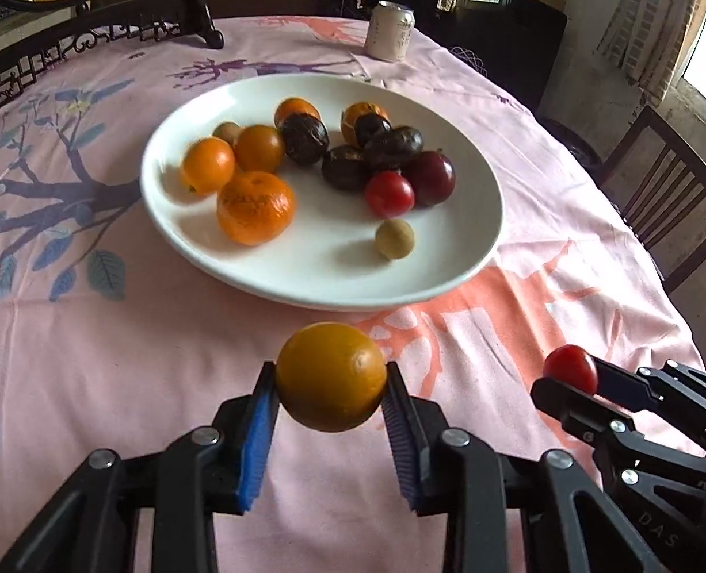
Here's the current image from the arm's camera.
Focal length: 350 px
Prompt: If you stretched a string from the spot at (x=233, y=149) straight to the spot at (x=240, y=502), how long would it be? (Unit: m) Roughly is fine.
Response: About 0.21 metres

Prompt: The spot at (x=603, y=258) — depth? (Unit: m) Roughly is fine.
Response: About 0.28 metres

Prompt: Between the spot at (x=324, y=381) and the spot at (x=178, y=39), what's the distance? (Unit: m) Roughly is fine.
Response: About 0.57 metres

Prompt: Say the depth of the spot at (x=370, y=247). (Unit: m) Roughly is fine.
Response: About 0.22 metres

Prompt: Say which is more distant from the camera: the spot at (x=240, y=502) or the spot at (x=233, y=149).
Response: The spot at (x=233, y=149)

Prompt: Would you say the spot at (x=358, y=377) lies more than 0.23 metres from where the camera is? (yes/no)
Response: No

